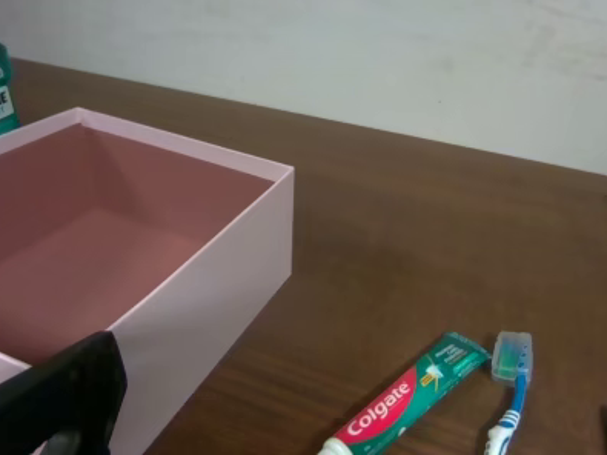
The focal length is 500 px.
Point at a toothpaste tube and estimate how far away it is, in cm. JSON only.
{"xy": [447, 363], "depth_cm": 30.1}
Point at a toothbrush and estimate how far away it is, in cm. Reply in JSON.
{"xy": [512, 363], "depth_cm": 30.7}
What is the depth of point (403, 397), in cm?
27.6
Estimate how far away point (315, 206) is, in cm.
47.3
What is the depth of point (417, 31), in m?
0.583
